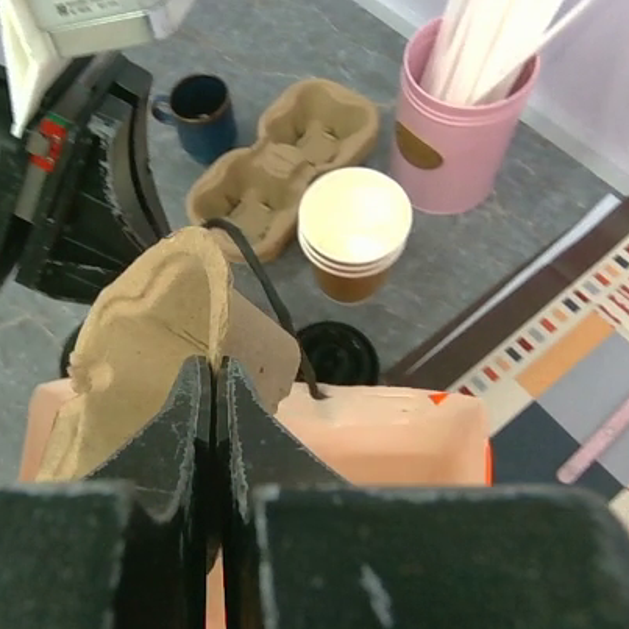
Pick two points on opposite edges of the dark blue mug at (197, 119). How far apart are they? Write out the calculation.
True size ≈ 6.8 cm
Edges: (178, 134), (229, 97)
Size in pixels = sqrt((229 - 178)^2 + (134 - 97)^2) = 63 px
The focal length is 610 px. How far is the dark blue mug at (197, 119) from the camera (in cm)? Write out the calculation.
Distance = focal length * true size / size in pixels = 610 * 6.8 / 63 = 65.8 cm
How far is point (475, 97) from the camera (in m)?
0.521
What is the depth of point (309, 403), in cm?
31.4
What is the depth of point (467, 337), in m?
0.548
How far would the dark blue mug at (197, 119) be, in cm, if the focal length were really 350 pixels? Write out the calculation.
Distance = focal length * true size / size in pixels = 350 * 6.8 / 63 = 37.8 cm
